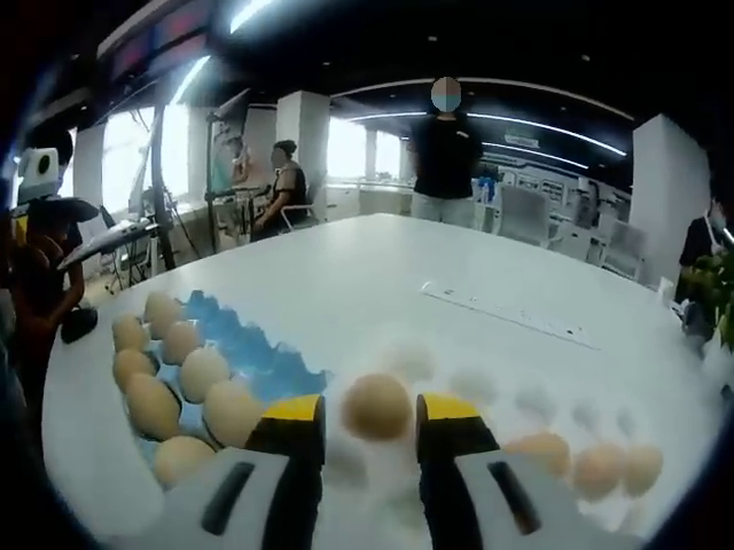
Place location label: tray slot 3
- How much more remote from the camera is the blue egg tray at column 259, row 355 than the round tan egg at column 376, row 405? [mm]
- 59 mm
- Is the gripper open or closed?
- Open, with a gap between jaws
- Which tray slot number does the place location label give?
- The label gives tray slot 3.
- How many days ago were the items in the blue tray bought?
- The photo can't show when they were bought, so I can't tell.
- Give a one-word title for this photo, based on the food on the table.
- Eggs
